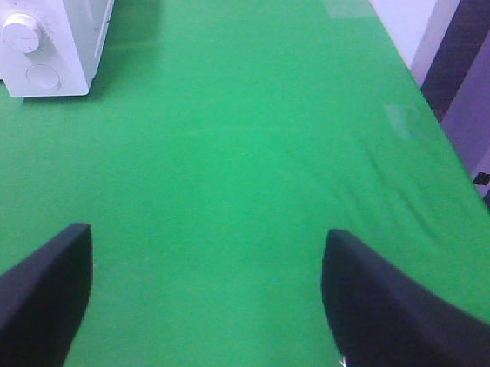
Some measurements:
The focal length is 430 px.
How far should I advance the hand so its fingertips are level with the green cloth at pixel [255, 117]? (Unit: centimeters)
Answer: 37.5cm
Is the green cloth left or right of the robot hand?
Answer: right
